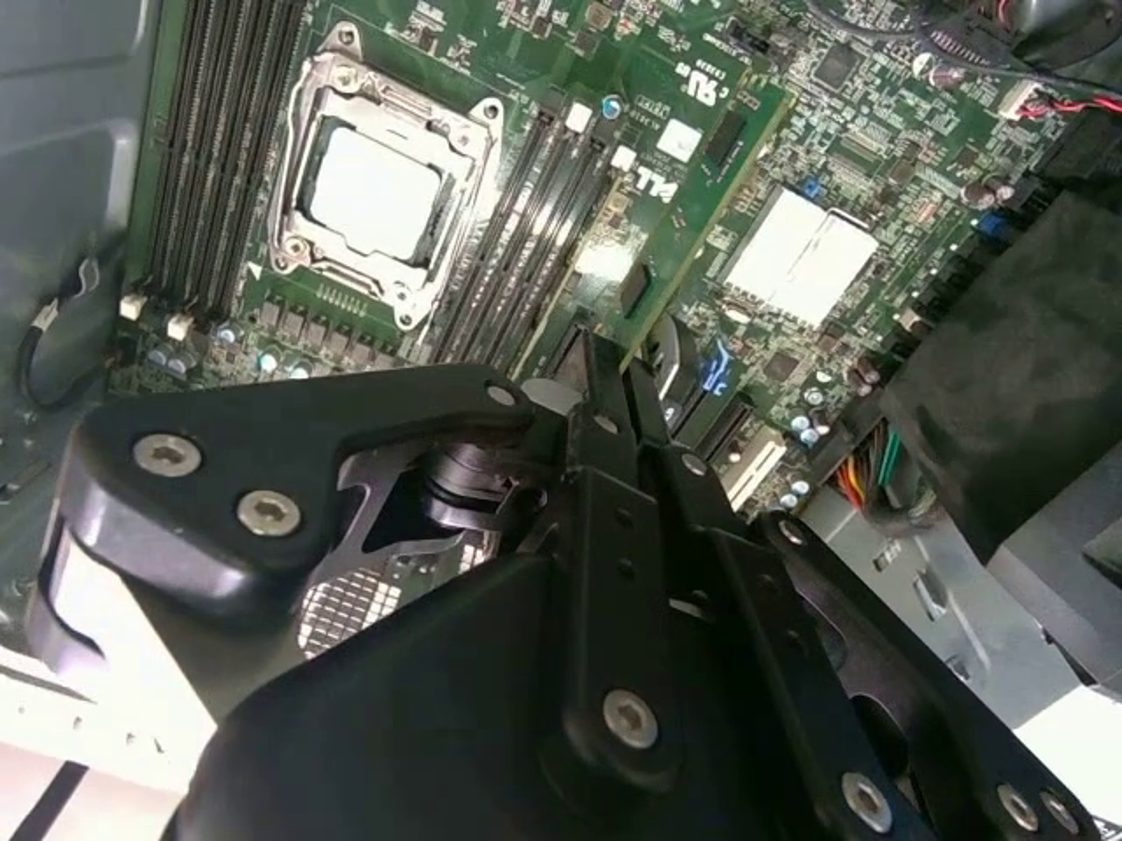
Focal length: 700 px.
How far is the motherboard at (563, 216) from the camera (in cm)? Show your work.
Physical span ~ 31.6 cm
Edge pixels: (144, 139), (930, 284)
Span in pixels = sqrt((930 - 144)**2 + (284 - 139)**2) = 799 px
Distance from the camera = focal length * physical span / span in pixels = 700 * 31.6 / 799 = 27.7 cm
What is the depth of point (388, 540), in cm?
10.4
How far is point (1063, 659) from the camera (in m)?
0.194
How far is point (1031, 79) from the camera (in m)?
0.232
